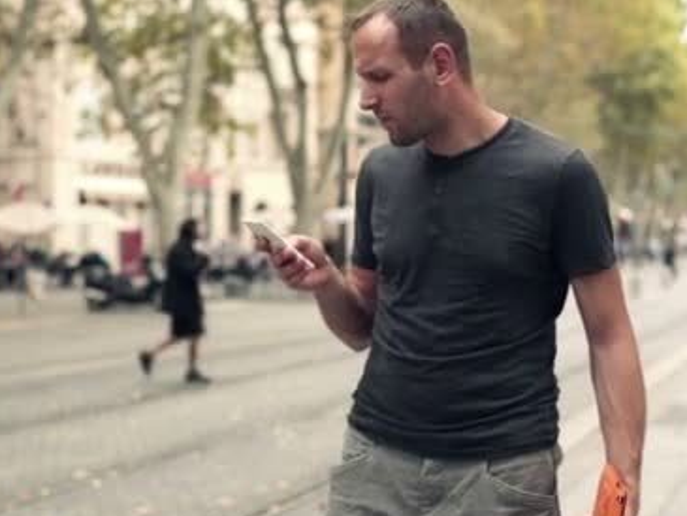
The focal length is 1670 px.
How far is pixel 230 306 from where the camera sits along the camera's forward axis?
36685mm

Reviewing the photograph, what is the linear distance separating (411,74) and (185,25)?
113 feet

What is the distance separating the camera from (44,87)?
53813 mm

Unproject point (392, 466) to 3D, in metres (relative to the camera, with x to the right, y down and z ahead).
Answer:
(0.10, 0.42, 3.37)

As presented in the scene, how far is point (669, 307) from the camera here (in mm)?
37534

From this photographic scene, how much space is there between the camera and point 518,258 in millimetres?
3278

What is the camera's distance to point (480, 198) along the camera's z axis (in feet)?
10.8

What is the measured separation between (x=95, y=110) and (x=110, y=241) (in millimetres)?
5003

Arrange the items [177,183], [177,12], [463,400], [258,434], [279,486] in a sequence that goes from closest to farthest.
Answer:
[463,400] → [279,486] → [258,434] → [177,183] → [177,12]

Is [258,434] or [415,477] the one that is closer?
[415,477]

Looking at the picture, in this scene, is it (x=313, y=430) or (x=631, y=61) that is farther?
(x=631, y=61)

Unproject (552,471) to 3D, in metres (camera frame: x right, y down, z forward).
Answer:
(0.42, 0.43, 3.35)

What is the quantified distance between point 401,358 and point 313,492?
6490mm

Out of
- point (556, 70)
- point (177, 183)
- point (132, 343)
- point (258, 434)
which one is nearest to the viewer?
point (258, 434)

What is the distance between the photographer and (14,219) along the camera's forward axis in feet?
110

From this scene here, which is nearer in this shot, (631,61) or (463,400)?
(463,400)

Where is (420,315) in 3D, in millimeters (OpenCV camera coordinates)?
(154, 115, 3332)

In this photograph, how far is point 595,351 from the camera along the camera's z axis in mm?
3399

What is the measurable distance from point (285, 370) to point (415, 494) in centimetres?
1559

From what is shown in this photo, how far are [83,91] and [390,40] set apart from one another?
54.3 metres

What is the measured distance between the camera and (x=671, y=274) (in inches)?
2302

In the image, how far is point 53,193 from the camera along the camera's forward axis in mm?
53403

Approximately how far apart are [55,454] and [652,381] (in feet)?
27.0
